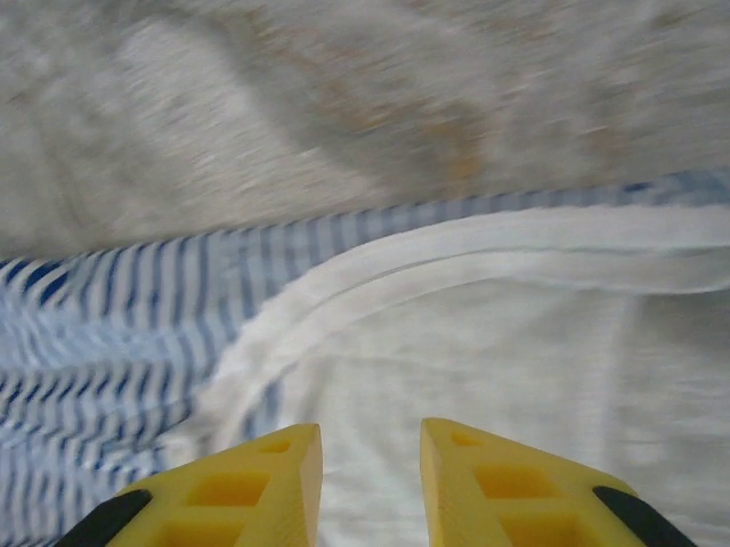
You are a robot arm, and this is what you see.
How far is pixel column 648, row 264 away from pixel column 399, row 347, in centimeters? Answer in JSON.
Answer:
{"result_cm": 9.0}
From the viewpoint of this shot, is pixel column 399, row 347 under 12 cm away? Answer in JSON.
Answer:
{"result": false}
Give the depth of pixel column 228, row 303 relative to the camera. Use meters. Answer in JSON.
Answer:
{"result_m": 0.183}
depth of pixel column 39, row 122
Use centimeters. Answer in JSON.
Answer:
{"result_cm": 20.8}
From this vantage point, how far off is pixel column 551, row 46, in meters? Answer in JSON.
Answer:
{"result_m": 0.157}
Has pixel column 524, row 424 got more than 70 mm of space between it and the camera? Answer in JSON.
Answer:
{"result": true}
